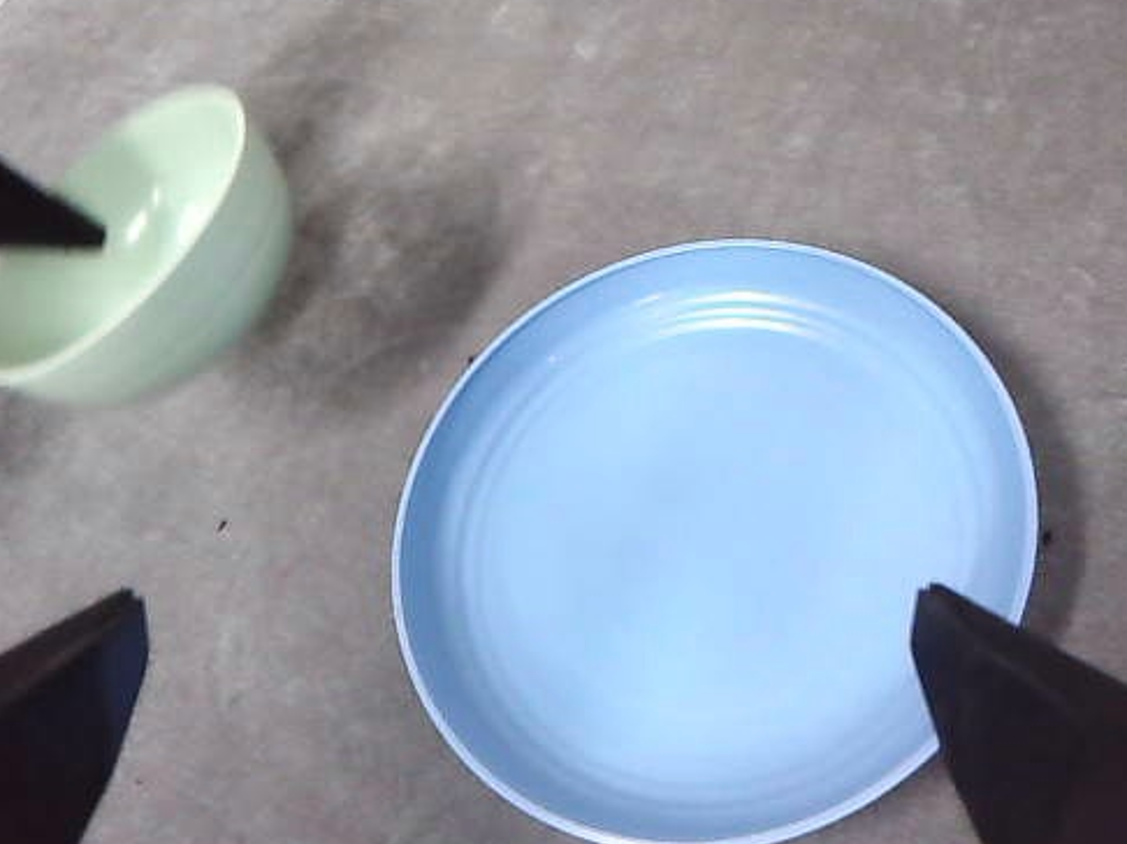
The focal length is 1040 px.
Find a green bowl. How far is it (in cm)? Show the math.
Position in the image: (156, 286)
Edge pixels: (17, 390), (263, 144)
Span in pixels = sqrt((263 - 17)^2 + (390 - 144)^2) = 348 px
Real span ≈ 11.4 cm
Distance = focal length * real span / span in pixels = 1040 * 11.4 / 348 = 34.1 cm
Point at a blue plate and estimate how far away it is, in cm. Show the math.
Position in the image: (687, 495)
Edge pixels: (536, 815), (882, 273)
Span in pixels = sqrt((882 - 536)^2 + (815 - 273)^2) = 643 px
Real span ≈ 19.5 cm
Distance = focal length * real span / span in pixels = 1040 * 19.5 / 643 = 31.5 cm
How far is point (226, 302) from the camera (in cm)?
34.5
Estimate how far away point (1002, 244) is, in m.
0.351
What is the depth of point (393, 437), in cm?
41.2
